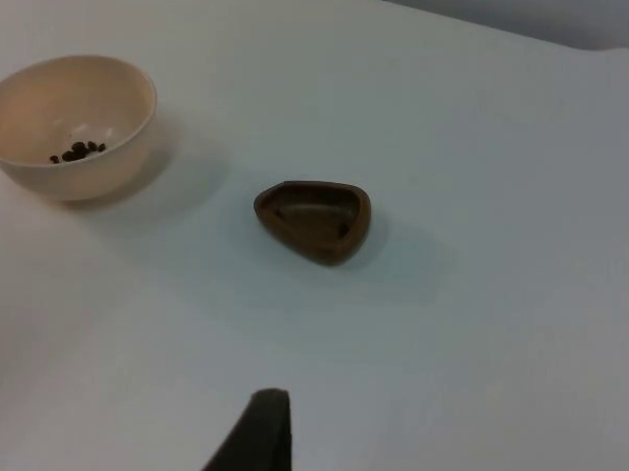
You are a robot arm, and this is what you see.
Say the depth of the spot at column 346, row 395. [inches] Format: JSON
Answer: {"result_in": 17}
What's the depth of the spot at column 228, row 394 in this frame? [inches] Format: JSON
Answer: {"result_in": 17}
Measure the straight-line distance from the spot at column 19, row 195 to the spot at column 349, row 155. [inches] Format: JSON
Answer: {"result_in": 11}
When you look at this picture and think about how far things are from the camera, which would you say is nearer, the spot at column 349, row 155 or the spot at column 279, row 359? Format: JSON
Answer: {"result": "spot at column 279, row 359"}
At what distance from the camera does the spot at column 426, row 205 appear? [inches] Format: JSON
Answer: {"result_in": 21}
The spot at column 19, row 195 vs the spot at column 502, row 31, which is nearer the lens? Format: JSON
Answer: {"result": "spot at column 19, row 195"}
